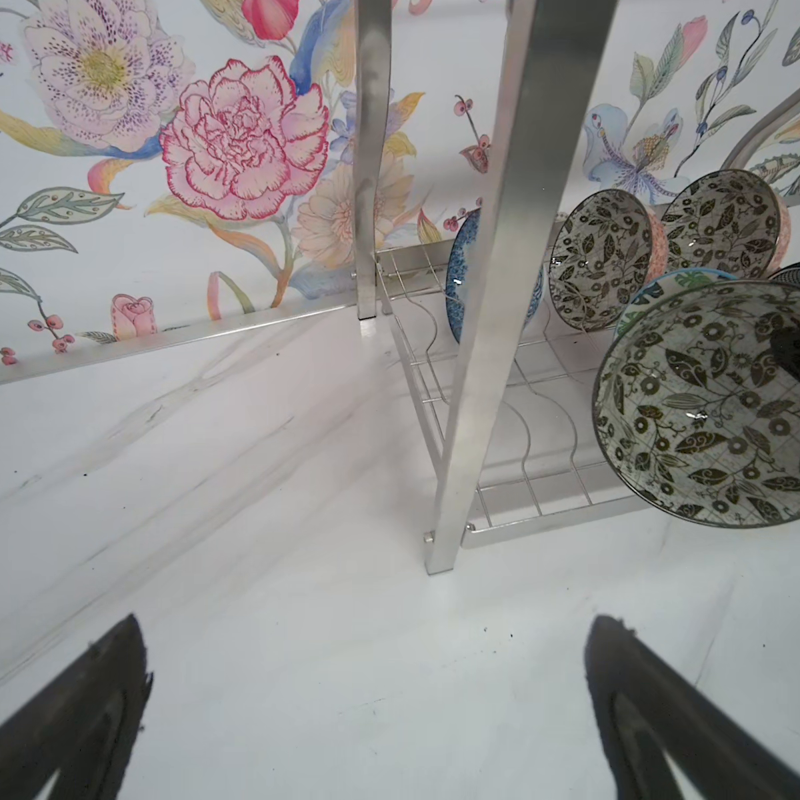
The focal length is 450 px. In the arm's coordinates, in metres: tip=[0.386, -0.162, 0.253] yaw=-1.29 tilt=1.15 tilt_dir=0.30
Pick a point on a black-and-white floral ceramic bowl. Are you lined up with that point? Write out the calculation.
Black-and-white floral ceramic bowl: at (713, 431)
Where the gripper would land if lowered vertically: (378, 737)
Offset right in the picture ~ 0.188 m
Offset up in the picture ~ 0.117 m
Picture right, in the arm's axes = (cos(yaw), sin(yaw)) = (cos(-1.29), sin(-1.29)) = (0.277, -0.961)
Picture up, in the arm's axes = (-sin(yaw), cos(yaw)) = (0.961, 0.277)
Move = offset right * picture right + offset up * picture up = 0.188 * (0.277, -0.961) + 0.117 * (0.961, 0.277) = (0.165, -0.148) m
Goal = tip + move = (0.386, -0.162) + (0.165, -0.148) = (0.551, -0.310) m
Length of the move = sqrt(0.165**2 + (-0.148)**2) = 0.222 m
Lined up (within 0.02 m)? 0.222 >= 0.02, so no
